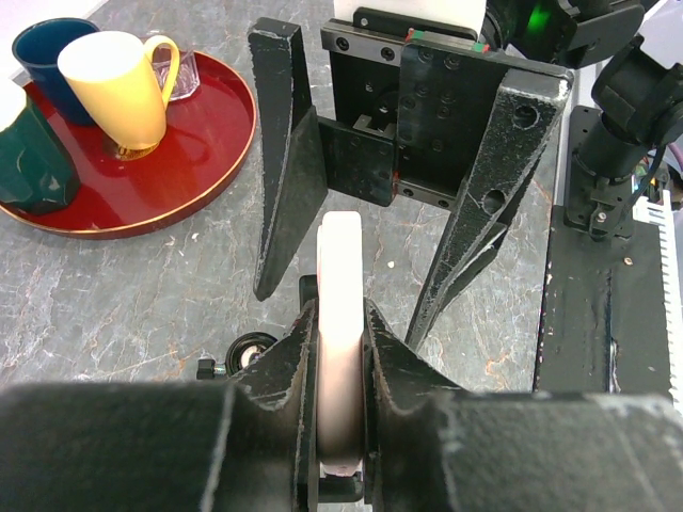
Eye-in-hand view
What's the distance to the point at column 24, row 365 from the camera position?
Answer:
About 35.7 cm.
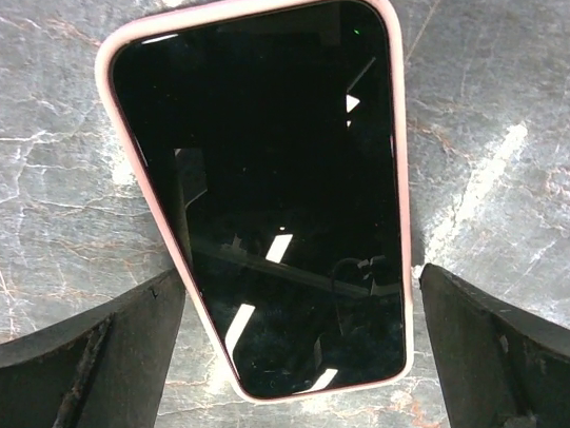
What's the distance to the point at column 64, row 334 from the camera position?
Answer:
About 9.0 cm.
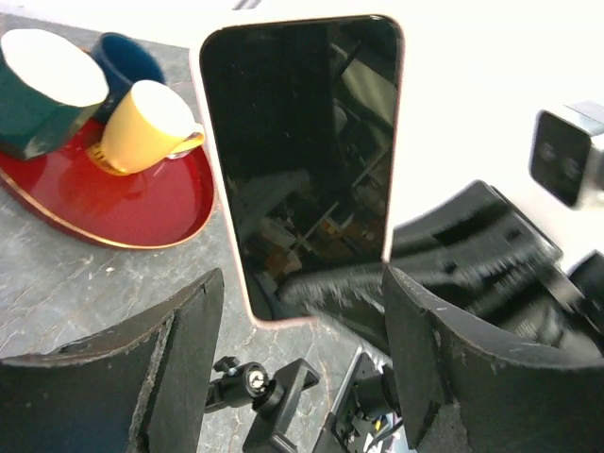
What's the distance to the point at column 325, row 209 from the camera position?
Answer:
About 15.8 cm.
